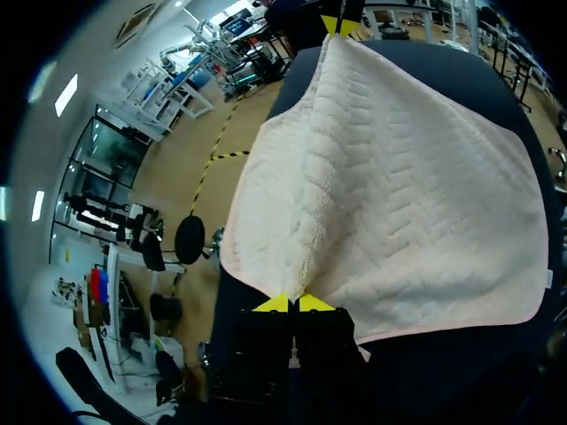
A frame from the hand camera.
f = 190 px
How far into the scene is the point at [174, 149], counting from the camera? (Unit: m)
2.466 metres

Compute the norm of the vector from the point at [440, 238] to the towel at [398, 177]. (Unit: m)
0.078 metres

Which has the lower depth value, the towel at [398, 177] or the point at [440, 238]?
the point at [440, 238]

Estimate the camera's range to the point at [233, 65]. (Unit: m)
1.683 metres

I'd like the distance from the camera to the point at [220, 342]. (Unit: m)
0.266 metres

Compare the depth of the point at [384, 289] and the point at [195, 231]. Which is farther?
the point at [195, 231]

Estimate the distance that separates the point at [144, 212] and the point at [195, 231]. (Unit: m)
1.781 metres

Range to the point at [144, 212]? (Unit: m)
2.014 metres

